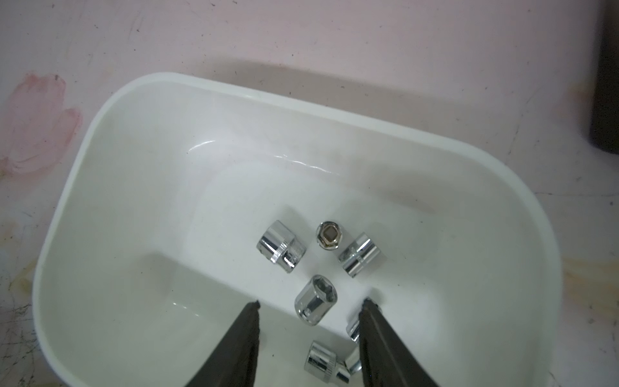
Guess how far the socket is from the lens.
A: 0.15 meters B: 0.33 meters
A

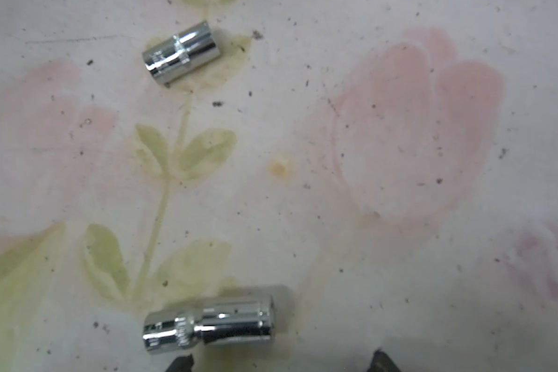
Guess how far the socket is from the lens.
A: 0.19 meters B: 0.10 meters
B

